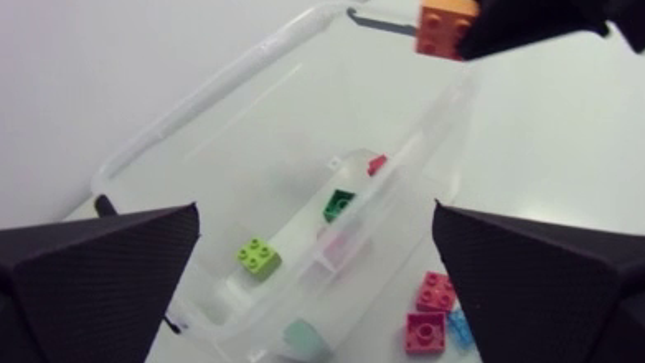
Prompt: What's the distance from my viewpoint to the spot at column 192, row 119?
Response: 287 millimeters

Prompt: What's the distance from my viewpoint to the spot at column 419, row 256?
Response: 342 millimeters

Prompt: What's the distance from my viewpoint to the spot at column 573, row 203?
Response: 323 millimeters

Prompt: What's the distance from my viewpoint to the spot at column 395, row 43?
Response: 318 millimeters

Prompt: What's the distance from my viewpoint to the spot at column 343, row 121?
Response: 415 millimeters

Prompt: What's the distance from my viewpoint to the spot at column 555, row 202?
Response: 332 millimeters

